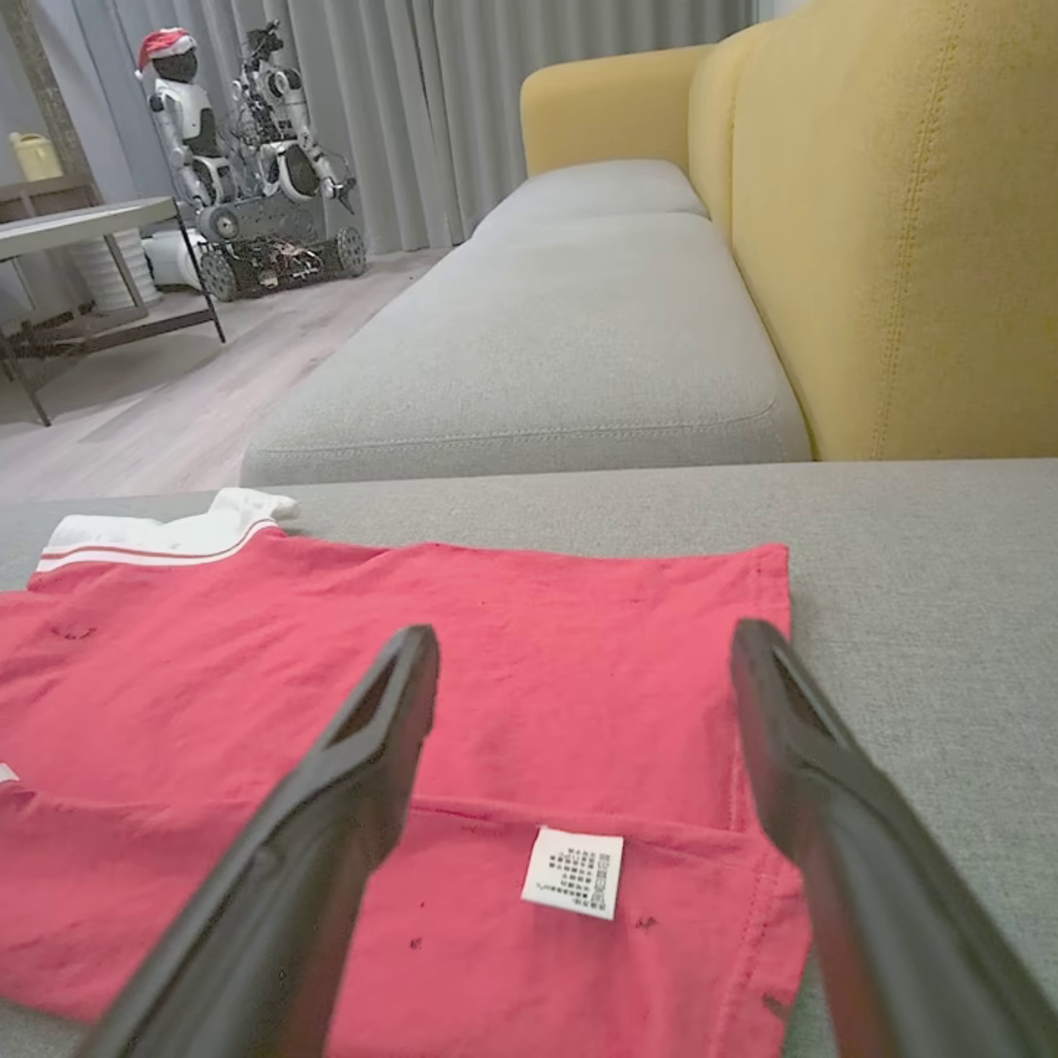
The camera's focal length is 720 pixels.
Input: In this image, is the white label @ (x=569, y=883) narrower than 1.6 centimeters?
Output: no
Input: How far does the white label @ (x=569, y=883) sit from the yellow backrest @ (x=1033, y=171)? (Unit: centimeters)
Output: approximately 52.9 centimeters
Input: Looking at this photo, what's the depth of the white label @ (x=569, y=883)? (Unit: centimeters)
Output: approximately 20.8 centimeters
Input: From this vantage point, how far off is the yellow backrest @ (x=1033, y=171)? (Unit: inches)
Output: approximately 18.1 inches
